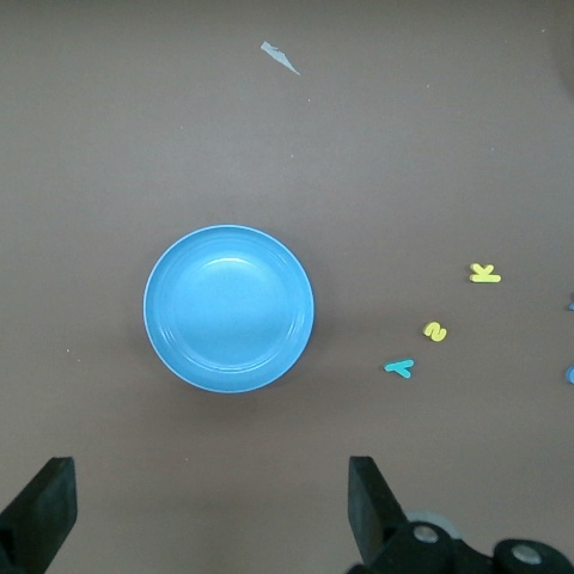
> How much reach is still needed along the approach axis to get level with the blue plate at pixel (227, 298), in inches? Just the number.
15.5
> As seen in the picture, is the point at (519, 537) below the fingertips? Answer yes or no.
Yes
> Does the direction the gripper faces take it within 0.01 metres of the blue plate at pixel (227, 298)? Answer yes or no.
No
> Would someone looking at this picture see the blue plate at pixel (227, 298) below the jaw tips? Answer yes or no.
No
